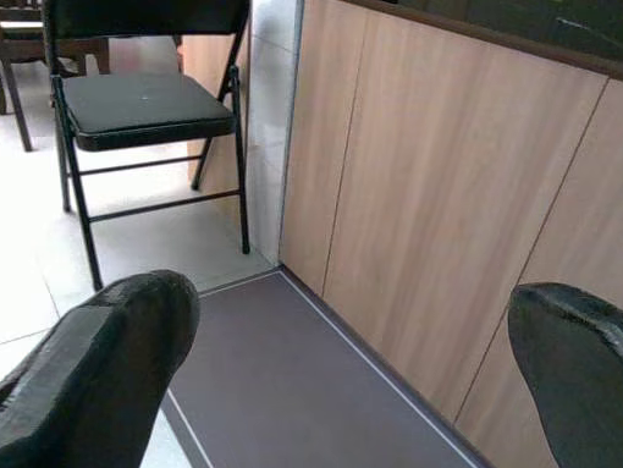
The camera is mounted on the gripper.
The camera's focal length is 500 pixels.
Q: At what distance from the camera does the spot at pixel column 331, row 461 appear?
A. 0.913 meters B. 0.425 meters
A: A. 0.913 meters
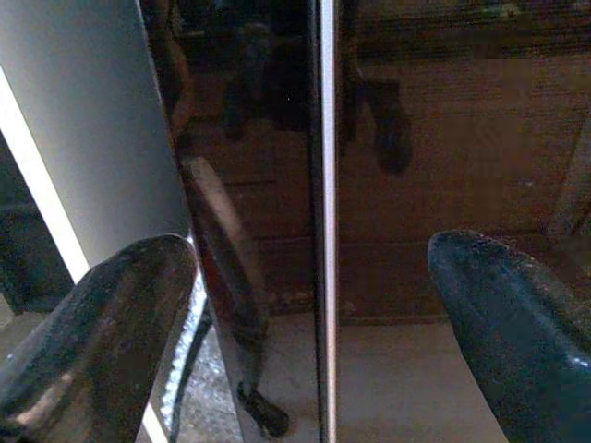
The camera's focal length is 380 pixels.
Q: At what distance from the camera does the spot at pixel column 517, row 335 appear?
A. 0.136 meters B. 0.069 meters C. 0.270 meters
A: B. 0.069 meters
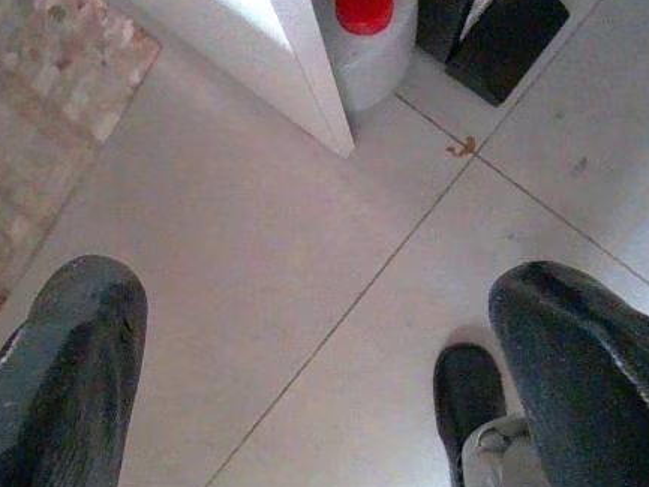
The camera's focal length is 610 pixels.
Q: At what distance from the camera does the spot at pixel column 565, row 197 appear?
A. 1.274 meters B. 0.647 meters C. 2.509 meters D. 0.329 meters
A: B. 0.647 meters
